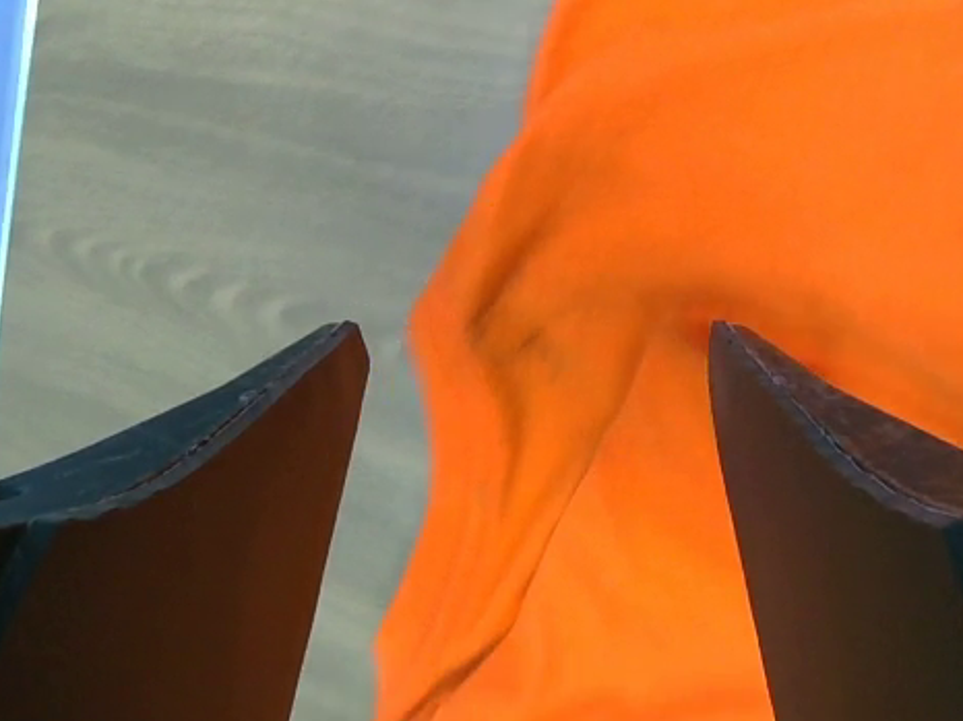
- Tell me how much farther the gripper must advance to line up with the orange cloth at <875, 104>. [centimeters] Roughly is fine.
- approx. 8 cm
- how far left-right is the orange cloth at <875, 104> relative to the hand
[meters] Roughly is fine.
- 0.09 m right
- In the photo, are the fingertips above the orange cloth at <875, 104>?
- no
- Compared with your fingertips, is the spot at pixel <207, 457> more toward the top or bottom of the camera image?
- bottom
